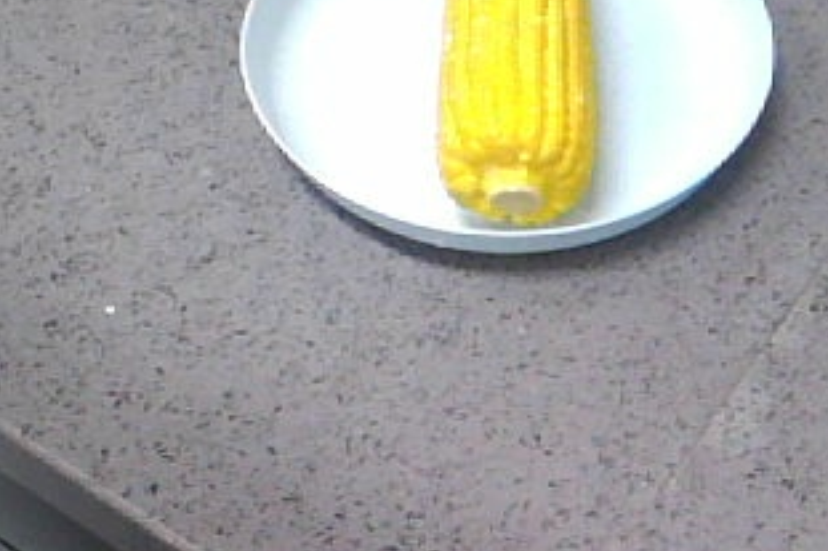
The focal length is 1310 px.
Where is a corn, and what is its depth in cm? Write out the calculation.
Location: (520, 46)
Endpoints: (445, 19), (589, 19)
Size in pixels = 589 - 445 = 144 px
True size ≈ 4.7 cm
Distance = focal length · true size / size in pixels = 1310 · 4.7 / 144 = 42.8 cm
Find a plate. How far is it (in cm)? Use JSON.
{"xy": [342, 14], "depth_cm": 48.3}
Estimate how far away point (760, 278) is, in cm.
42.1
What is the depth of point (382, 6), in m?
0.487
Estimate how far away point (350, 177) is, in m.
0.438
